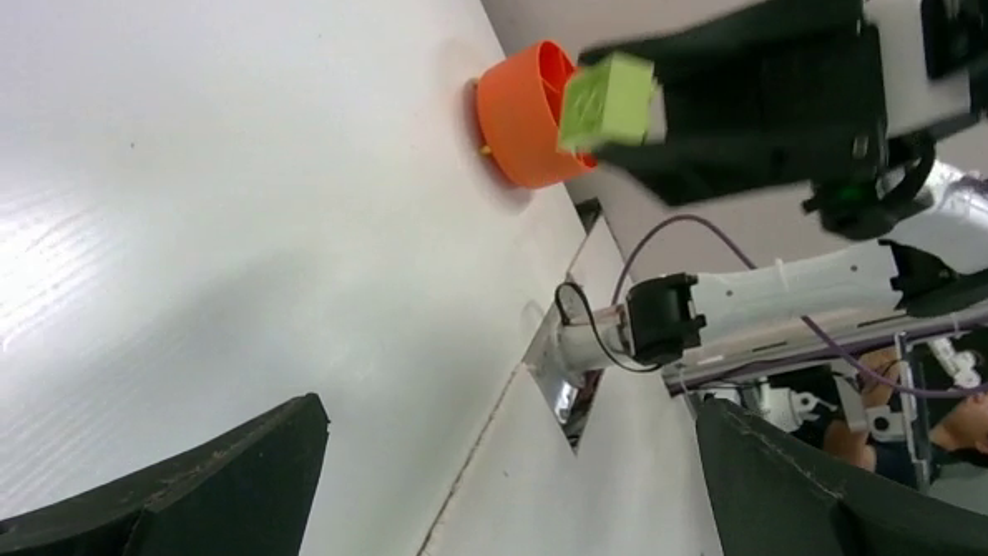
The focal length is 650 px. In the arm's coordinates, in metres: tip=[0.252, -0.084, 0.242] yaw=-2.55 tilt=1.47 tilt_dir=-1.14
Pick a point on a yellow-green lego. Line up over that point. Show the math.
Yellow-green lego: pixel (606, 103)
Spot straight below the gripper: (18, 541)
Gap right in the image ~ 0.057 m
Gap up in the image ~ 0.151 m
Image right, in the arm's axes = (cos(yaw), sin(yaw)) = (cos(-2.55), sin(-2.55)) = (-0.830, -0.558)
Image up, in the arm's axes = (-sin(yaw), cos(yaw)) = (0.558, -0.830)
Move = gap right * image right + gap up * image up = 0.057 * (-0.830, -0.558) + 0.151 * (0.558, -0.830) = (0.037, -0.157) m
Goal = tip + move = (0.252, -0.084) + (0.037, -0.157) = (0.289, -0.241) m
Distance to move = sqrt(0.037**2 + (-0.157)**2) = 0.161 m
Lined up before the move (within 0.02 m)? 0.161 >= 0.02, so no
